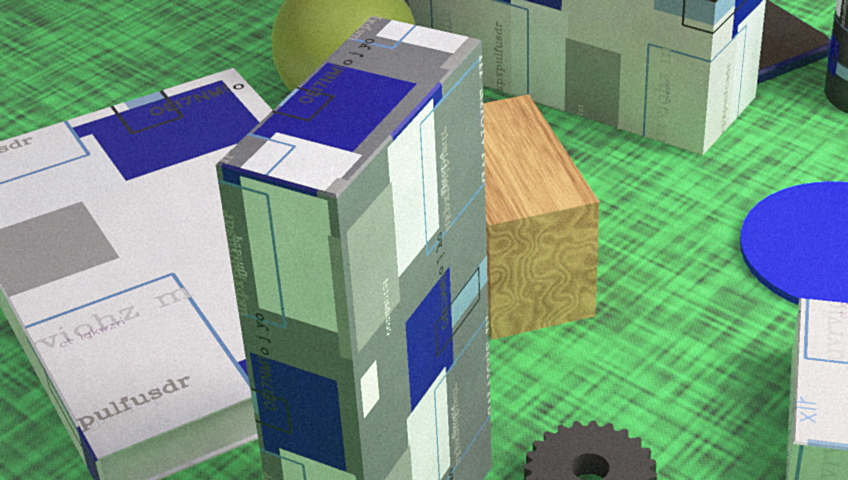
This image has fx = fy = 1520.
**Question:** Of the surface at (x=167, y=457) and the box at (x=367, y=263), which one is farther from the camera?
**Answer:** surface at (x=167, y=457)

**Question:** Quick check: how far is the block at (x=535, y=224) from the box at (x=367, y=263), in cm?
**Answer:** 18.5

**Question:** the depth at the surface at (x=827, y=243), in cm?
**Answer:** 66.5

